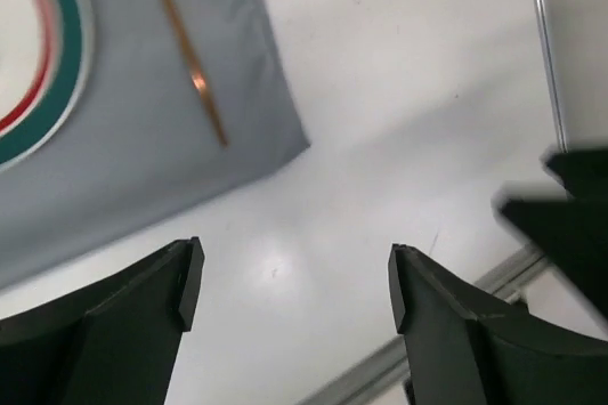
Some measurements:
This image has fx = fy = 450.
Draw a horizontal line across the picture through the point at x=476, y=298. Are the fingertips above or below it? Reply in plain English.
In the picture, the fingertips are above the point at x=476, y=298.
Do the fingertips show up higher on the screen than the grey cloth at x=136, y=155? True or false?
False.
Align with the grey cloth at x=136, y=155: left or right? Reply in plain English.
From the hand's current position, the grey cloth is to the left.
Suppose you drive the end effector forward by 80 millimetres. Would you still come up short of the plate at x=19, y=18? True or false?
true
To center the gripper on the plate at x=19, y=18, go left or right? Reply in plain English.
With the gripper as reference, the plate at x=19, y=18 sits to the left.
